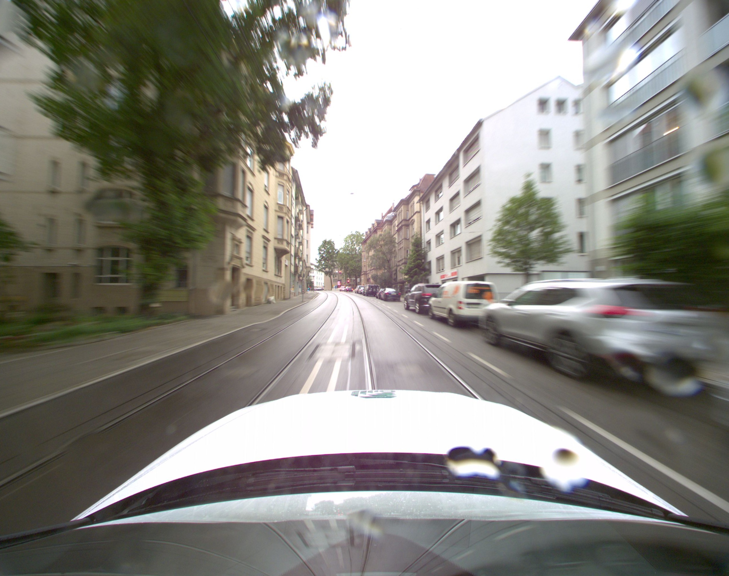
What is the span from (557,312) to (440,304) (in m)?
7.08

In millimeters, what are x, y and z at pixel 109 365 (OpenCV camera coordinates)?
(-5500, 1649, 5765)

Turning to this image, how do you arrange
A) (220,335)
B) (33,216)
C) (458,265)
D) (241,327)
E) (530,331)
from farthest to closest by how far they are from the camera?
(458,265) > (33,216) > (241,327) > (220,335) > (530,331)

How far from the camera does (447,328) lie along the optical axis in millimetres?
10328

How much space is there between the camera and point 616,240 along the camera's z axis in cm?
762

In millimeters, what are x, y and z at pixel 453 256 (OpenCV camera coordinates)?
(9149, -3229, 29713)

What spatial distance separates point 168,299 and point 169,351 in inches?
444

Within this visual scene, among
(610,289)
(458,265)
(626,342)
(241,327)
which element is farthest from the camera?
(458,265)

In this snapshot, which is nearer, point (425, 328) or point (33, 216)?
point (425, 328)

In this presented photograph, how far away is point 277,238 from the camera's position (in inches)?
1070

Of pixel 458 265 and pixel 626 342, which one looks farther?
pixel 458 265

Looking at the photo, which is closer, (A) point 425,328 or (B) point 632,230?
(B) point 632,230

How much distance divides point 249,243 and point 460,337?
1810 centimetres

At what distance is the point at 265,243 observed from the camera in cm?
2434

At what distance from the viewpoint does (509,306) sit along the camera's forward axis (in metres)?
6.79

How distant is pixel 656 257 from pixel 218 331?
44.9 feet

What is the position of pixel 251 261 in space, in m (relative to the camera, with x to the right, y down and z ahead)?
(-9.10, -1.91, 21.08)

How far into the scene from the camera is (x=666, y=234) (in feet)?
22.4

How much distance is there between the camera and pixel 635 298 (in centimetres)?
407

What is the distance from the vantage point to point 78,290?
16.0m

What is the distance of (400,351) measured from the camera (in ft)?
22.2

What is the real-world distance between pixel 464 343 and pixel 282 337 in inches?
223

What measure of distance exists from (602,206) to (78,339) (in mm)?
21293
